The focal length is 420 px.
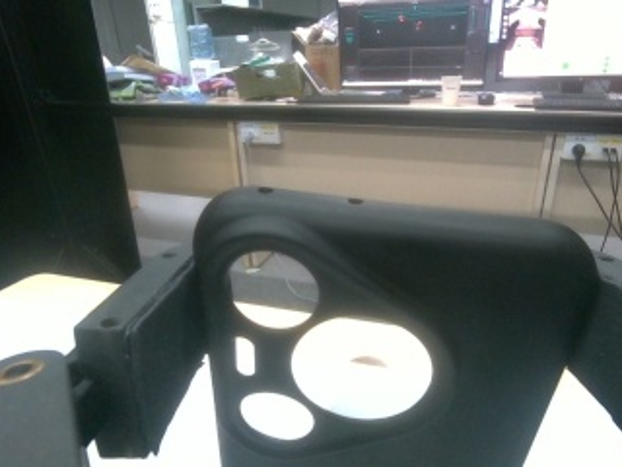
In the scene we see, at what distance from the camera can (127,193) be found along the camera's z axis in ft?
4.719

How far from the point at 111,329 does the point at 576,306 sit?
8.1cm

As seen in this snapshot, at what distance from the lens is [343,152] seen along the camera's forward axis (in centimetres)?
161.6

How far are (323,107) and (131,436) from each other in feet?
3.805

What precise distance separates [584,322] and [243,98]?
67.74 inches

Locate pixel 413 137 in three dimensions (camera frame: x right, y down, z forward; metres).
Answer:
(0.370, -0.348, 1.504)

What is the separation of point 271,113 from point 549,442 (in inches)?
42.47

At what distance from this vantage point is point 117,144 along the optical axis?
4.464 feet

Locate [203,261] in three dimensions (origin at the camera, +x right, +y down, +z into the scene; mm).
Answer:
(-21, 6, 85)

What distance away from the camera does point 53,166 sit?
1415 mm

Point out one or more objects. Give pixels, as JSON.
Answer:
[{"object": "phone case", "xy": [395, 331]}]

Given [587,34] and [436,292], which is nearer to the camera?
[436,292]

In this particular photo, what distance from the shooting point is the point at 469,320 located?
3.15 inches

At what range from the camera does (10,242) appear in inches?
58.04

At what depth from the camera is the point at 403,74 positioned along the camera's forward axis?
5.758 ft

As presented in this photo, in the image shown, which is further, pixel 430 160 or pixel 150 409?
pixel 430 160

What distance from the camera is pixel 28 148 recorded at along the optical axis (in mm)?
1390

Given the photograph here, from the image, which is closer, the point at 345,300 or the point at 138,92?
the point at 345,300
